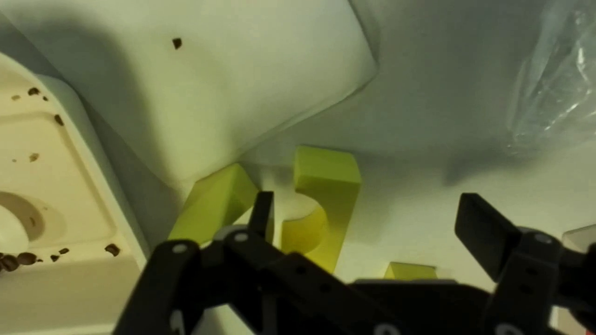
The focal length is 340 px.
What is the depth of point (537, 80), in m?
0.157
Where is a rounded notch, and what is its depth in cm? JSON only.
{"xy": [342, 205], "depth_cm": 16.0}
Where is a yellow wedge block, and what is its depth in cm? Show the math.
Position in the image: (209, 205)
Edge pixels: (168, 237), (248, 176)
Apparent size = sqrt((248 - 168)^2 + (237 - 176)^2) = 101 px
Physical size ≈ 5.1 cm
Depth = focal length * physical size / apparent size = 340 * 5.1 / 101 = 17.2 cm
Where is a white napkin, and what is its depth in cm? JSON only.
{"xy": [279, 60], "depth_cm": 15.3}
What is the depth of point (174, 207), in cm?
19.5
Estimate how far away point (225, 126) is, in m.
0.169
